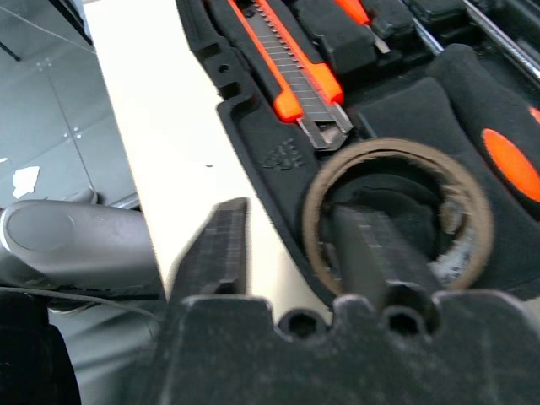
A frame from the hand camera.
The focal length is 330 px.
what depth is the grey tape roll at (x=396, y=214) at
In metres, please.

0.117 m

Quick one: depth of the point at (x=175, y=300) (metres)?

0.070 m

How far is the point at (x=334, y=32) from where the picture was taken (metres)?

0.150 m

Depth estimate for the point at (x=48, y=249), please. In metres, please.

0.302 m

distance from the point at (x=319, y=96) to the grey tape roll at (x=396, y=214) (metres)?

0.059 m

